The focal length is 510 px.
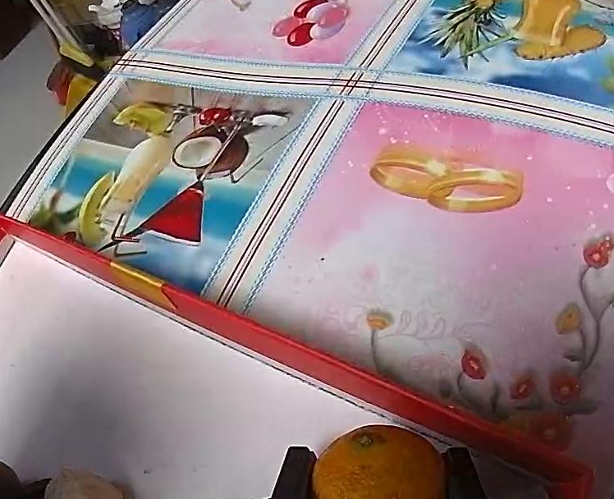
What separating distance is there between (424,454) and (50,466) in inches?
5.50

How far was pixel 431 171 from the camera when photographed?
17.3cm

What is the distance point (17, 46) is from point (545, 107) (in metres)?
3.492

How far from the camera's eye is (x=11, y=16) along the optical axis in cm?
276.2

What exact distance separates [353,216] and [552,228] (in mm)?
67

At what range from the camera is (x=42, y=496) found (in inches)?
5.19

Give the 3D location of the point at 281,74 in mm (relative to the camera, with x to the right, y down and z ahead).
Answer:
(-13, -84, 230)

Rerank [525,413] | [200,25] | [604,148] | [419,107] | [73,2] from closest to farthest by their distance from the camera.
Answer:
[525,413], [604,148], [419,107], [200,25], [73,2]

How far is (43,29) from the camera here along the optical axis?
2.654m

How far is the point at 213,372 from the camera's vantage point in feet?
0.516

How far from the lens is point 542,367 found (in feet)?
0.414

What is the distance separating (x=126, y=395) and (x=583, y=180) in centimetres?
17.3

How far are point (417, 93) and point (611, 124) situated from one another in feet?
0.255

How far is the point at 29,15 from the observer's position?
2871mm

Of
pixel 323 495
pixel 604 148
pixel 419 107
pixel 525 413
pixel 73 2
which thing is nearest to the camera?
pixel 323 495

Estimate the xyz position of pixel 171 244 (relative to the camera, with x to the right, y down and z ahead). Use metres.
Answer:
(-0.053, -0.003, 0.194)

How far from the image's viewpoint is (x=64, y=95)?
189.6cm

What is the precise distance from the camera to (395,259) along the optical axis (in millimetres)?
159

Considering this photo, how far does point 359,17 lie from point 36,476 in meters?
0.251

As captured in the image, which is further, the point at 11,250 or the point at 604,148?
the point at 11,250

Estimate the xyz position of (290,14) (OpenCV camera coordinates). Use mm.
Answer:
(-12, -130, 257)

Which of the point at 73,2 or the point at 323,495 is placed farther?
the point at 73,2
